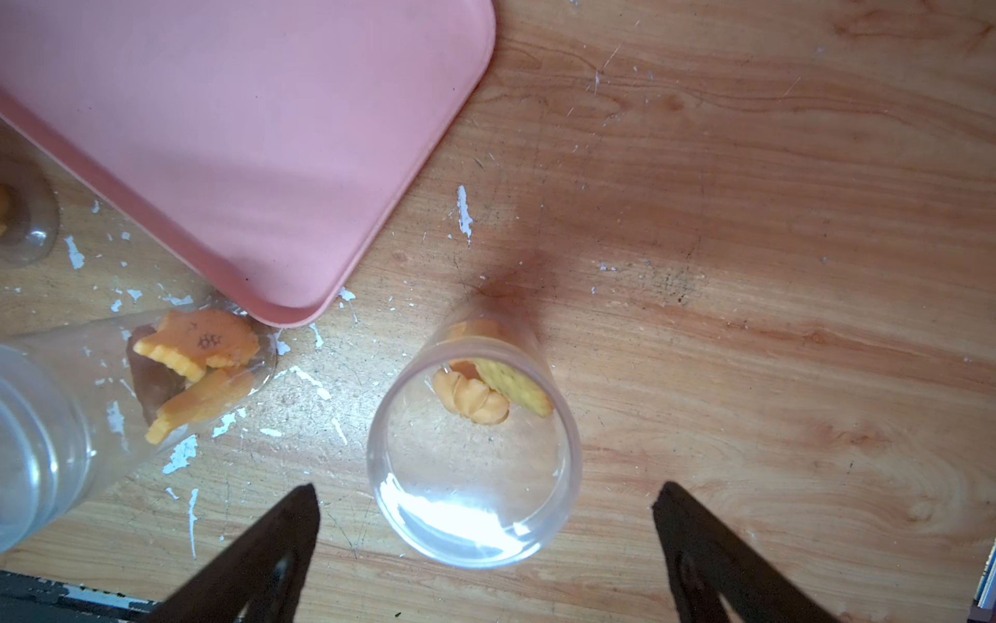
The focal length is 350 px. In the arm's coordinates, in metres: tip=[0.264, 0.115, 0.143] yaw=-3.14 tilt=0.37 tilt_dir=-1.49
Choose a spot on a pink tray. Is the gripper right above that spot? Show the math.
Pink tray: pixel (253, 122)
Going straight down, the gripper lands at: (495, 367)
Offset right in the picture ≈ -0.146 m
Offset up in the picture ≈ 0.139 m
Picture right, in the arm's axes = (cos(yaw), sin(yaw)) = (cos(-3.14), sin(-3.14)) = (-1.000, -0.002)
Picture up, in the arm's axes = (-sin(yaw), cos(yaw)) = (0.002, -1.000)
Move = offset right × picture right + offset up × picture up = -0.146 × (-1.000, -0.002) + 0.139 × (0.002, -1.000) = (0.146, -0.139) m
Target = tip + move = (0.264, 0.115) + (0.146, -0.139) = (0.410, -0.024) m
Length of the move = √(0.146² + (-0.139)²) = 0.202 m
Lined up (within 0.02 m)? 0.202 ≥ 0.02, so no
